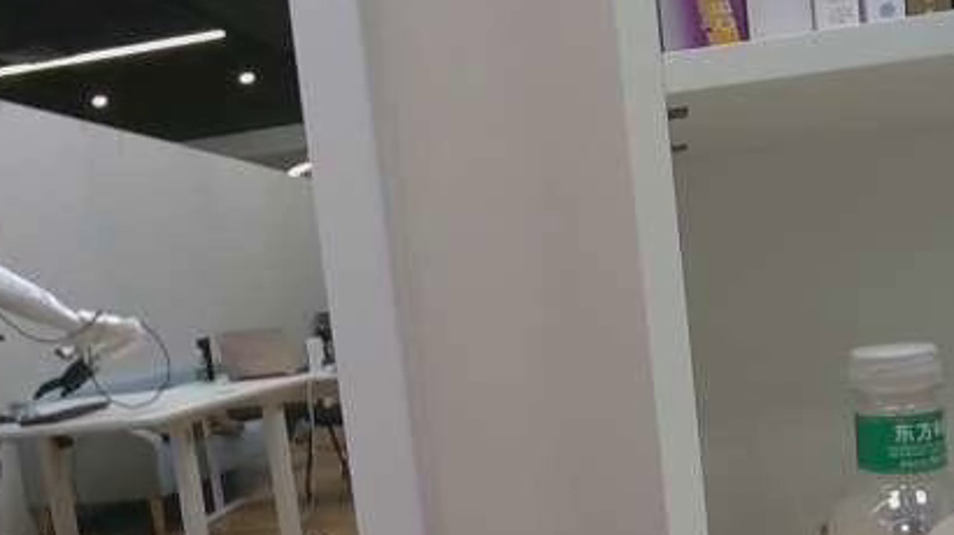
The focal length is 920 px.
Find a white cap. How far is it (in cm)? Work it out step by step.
Location: (883, 368)
Opposite edges: (848, 372), (940, 366)
Size in the image = √((940 - 848)² + (372 - 366)²) = 92 px
Real size ≈ 4.1 cm
Distance from the camera = focal length · real size / size in the image = 920 · 4.1 / 92 = 41.0 cm
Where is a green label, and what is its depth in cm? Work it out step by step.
Location: (892, 445)
Opposite edges: (857, 443), (945, 443)
Size in the image = 945 - 857 = 88 px
Real size ≈ 3.9 cm
Distance from the camera = focal length · real size / size in the image = 920 · 3.9 / 88 = 40.8 cm
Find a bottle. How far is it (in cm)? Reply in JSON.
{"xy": [903, 531], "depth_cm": 41.3}
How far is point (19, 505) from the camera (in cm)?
418.5
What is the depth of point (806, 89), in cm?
42.5
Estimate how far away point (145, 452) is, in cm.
423.3
